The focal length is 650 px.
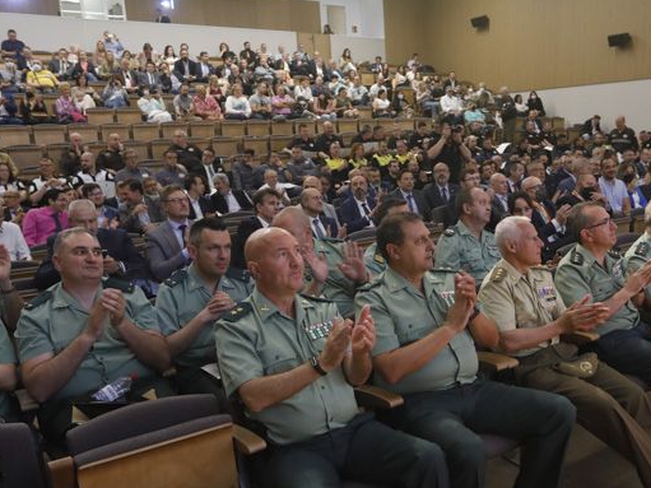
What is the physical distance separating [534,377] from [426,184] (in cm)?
556

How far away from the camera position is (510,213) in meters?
5.52

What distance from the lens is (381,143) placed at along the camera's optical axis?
10.7 m

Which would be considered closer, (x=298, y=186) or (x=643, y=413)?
(x=643, y=413)

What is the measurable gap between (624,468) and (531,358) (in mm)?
669

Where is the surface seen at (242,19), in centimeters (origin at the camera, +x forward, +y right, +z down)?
(1651, -185, -525)

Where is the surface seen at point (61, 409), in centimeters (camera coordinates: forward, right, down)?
(244, -94, 61)

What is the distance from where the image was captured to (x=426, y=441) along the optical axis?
1.87 metres

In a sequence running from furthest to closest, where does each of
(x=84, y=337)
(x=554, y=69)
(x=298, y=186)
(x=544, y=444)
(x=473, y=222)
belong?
(x=554, y=69) → (x=298, y=186) → (x=473, y=222) → (x=84, y=337) → (x=544, y=444)

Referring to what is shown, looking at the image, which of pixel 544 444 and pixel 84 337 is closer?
pixel 544 444

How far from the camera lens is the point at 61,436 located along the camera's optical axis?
2.40 metres

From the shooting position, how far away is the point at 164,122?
34.1ft

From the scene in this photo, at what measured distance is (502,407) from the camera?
6.89 feet

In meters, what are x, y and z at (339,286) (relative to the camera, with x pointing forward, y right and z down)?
(3.50, 0.08, 0.23)

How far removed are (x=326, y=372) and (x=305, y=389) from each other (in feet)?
0.41

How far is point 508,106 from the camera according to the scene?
13.8 meters

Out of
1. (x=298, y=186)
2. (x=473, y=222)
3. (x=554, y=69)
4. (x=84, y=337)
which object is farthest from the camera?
(x=554, y=69)

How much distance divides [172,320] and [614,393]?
183 centimetres

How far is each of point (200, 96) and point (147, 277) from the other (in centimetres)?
754

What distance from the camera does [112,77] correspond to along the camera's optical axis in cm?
1155

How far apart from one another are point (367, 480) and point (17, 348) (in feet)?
4.93

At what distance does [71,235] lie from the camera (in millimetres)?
2652
